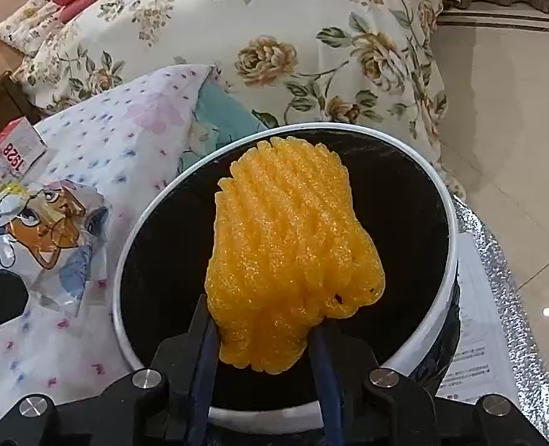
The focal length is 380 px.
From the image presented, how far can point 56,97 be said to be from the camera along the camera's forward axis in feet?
3.944

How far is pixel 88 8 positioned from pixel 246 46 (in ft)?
2.445

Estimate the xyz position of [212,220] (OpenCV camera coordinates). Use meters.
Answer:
(-0.047, -0.002, 0.286)

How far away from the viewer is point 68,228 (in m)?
0.134

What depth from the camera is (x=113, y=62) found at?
1.004 meters

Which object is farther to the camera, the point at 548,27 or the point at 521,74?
the point at 548,27

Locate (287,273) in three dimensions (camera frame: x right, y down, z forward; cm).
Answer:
(0.3, 1.3, 9.4)

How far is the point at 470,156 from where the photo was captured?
31.54 inches

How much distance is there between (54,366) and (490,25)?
1702mm

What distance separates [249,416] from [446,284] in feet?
0.331

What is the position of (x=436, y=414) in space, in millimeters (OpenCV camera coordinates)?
(35, 41, 69)

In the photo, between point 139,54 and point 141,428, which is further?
point 139,54

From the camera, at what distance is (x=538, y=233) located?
2.021ft

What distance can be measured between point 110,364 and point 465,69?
4.150ft

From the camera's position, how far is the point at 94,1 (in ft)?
3.662

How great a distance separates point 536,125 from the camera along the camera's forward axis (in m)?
0.811

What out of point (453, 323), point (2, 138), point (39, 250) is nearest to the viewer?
point (39, 250)

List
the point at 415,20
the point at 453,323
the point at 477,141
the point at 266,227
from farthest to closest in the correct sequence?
the point at 477,141
the point at 415,20
the point at 453,323
the point at 266,227

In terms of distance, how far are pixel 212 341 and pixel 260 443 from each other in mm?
90

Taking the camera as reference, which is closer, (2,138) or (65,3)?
(2,138)

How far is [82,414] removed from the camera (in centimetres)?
6.7

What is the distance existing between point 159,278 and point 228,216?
0.503 feet

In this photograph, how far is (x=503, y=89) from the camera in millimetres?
941
